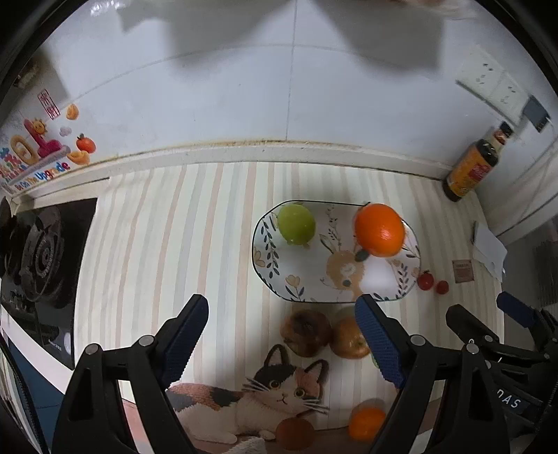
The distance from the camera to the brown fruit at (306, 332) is 23.3 cm.
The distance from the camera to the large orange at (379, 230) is 27.1 cm.
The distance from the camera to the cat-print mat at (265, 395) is 24.6 cm.
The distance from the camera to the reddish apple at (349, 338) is 23.0 cm.
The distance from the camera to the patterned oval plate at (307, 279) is 30.5 cm.
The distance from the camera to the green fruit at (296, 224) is 28.7 cm.
